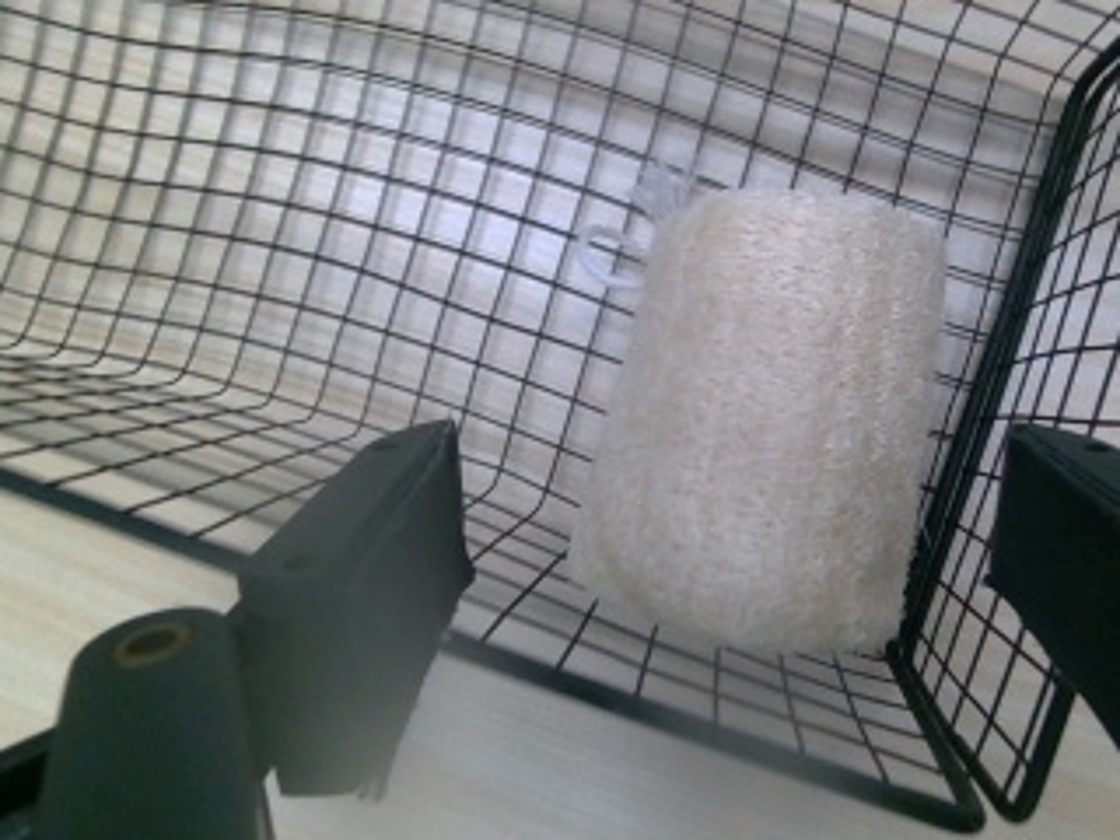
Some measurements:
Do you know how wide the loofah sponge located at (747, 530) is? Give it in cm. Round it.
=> 6 cm
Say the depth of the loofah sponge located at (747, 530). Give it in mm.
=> 125 mm
